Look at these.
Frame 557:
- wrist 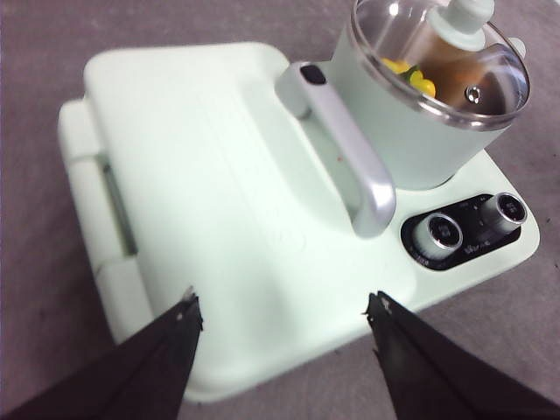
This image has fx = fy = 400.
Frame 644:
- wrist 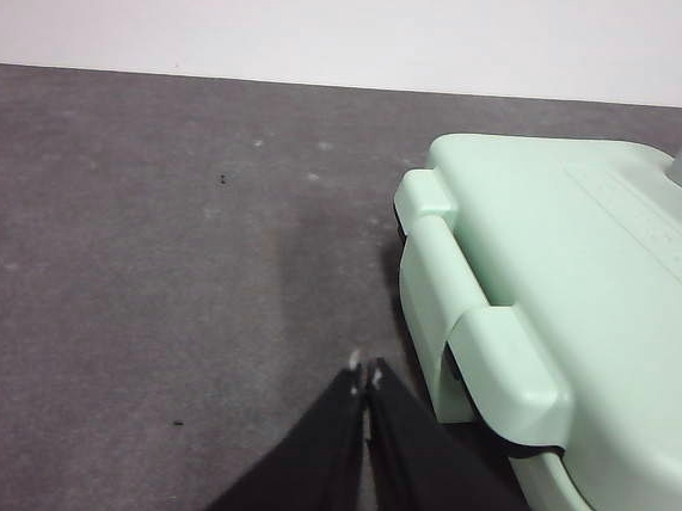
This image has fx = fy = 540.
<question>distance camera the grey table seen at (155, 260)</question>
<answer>353 mm</answer>
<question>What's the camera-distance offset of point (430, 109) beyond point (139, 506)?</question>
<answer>433 mm</answer>
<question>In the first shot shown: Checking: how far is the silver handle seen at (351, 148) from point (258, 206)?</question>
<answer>72 mm</answer>
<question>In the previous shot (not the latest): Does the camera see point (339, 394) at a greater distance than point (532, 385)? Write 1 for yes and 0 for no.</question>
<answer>0</answer>
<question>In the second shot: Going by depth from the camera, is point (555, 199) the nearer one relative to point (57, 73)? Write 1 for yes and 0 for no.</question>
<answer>1</answer>
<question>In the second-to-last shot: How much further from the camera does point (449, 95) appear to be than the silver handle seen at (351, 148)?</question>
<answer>93 mm</answer>
